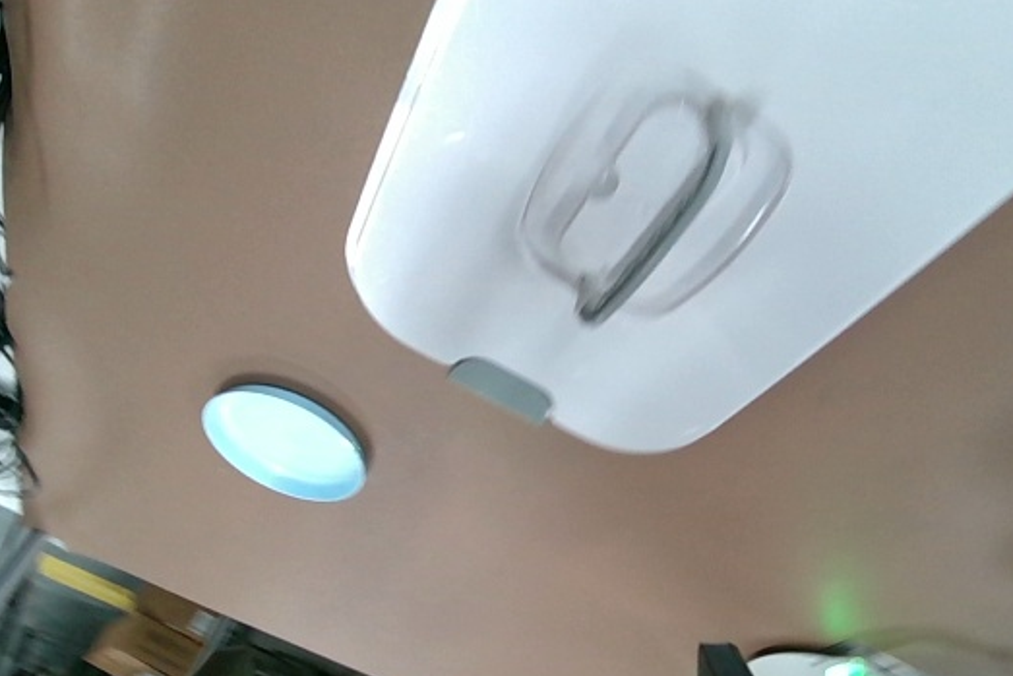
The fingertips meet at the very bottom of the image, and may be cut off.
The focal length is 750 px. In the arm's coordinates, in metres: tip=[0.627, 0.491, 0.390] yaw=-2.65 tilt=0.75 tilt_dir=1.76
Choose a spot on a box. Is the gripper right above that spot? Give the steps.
Box: pixel (814, 173)
Spot straight below the gripper: (642, 134)
Gap right in the image ≈ 0.073 m
Gap up in the image ≈ -0.007 m
Image right, in the arm's axes = (cos(yaw), sin(yaw)) = (cos(-2.65), sin(-2.65)) = (-0.882, -0.472)
Image up, in the arm's axes = (-sin(yaw), cos(yaw)) = (0.472, -0.882)
Move = gap right × image right + gap up × image up = 0.073 × (-0.882, -0.472) + (-0.007) × (0.472, -0.882) = (-0.068, -0.028) m
New position = tip + move = (0.627, 0.491) + (-0.068, -0.028) = (0.559, 0.463) m
Distance to move = √((-0.068)² + (-0.028)²) = 0.074 m
Lined up (within 0.02 m)? 0.074 ≥ 0.02, so no
